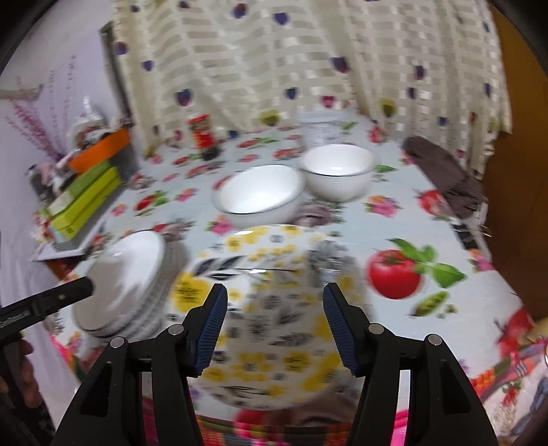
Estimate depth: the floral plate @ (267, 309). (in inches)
7.8
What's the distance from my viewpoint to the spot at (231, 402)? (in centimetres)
10.5
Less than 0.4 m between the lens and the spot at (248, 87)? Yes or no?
No
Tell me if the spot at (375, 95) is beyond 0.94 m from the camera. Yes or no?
No
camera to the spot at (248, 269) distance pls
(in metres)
0.232
